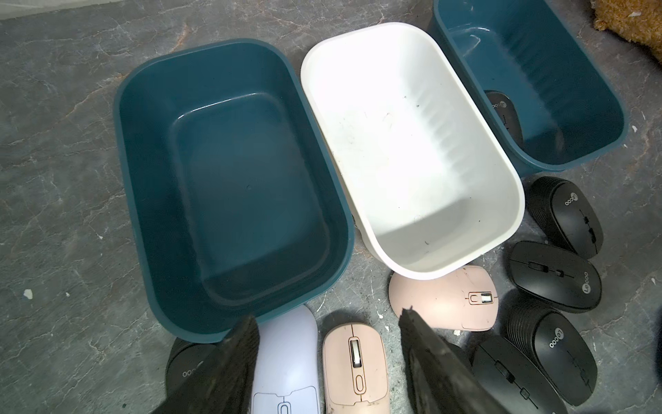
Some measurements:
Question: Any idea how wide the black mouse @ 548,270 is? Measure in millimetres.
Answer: 58 mm

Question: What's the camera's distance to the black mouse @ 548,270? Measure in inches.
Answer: 9.8 in

